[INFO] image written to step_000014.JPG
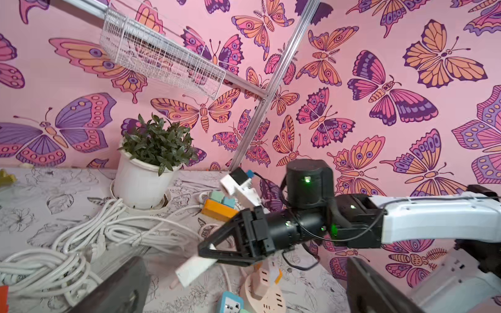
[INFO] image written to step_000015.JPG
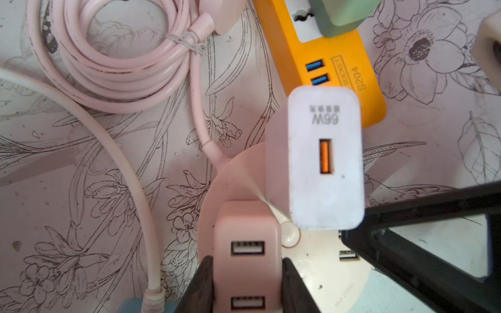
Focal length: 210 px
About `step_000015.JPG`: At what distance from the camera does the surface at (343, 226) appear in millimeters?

75 millimetres.

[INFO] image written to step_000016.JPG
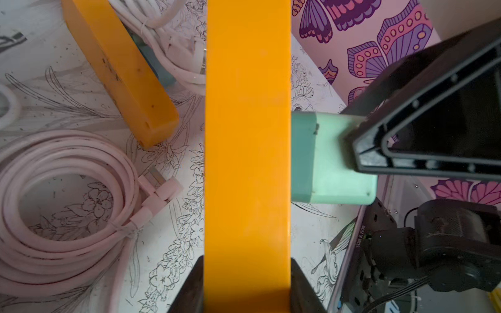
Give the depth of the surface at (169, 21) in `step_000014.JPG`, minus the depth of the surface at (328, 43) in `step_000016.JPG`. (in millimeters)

96 millimetres.

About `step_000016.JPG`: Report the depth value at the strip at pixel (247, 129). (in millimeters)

69 millimetres.

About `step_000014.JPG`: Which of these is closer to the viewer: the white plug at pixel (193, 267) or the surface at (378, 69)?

The white plug at pixel (193, 267).

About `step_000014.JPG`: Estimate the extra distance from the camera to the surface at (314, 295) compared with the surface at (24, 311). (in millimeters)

303 millimetres.

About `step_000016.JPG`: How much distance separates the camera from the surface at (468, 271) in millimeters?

224 millimetres.

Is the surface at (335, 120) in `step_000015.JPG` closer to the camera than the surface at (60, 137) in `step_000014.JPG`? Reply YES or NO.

YES.

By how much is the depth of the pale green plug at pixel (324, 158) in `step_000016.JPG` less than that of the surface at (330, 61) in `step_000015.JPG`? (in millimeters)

42 millimetres.

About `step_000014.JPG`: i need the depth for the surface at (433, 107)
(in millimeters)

618 millimetres.

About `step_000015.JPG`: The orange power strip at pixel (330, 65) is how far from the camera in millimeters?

130 millimetres.

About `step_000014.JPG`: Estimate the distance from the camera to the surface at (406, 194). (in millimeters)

650 millimetres.

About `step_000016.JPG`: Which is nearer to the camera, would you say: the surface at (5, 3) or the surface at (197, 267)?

The surface at (197, 267).

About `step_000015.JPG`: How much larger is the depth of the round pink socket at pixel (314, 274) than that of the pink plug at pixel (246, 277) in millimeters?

44 millimetres.

